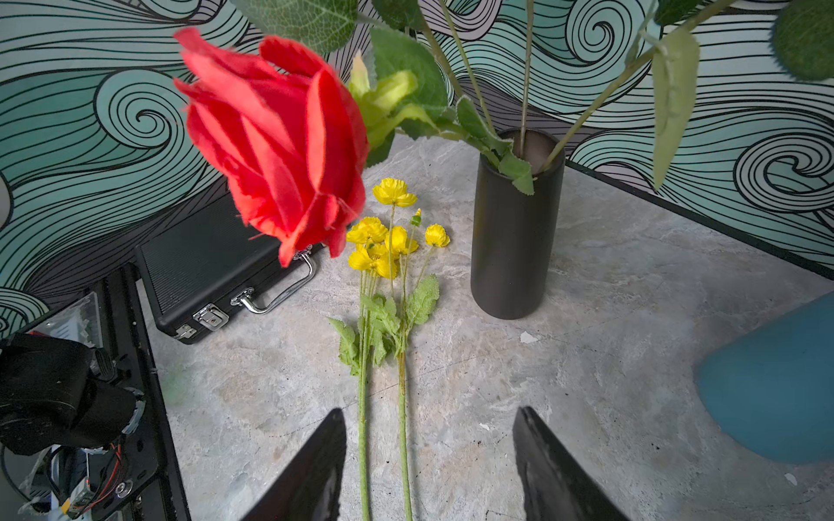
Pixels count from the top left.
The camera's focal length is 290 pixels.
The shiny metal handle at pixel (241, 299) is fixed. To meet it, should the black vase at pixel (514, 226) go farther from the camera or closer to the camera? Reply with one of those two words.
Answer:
Farther
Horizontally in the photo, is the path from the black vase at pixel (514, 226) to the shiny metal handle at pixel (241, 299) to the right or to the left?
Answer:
Left
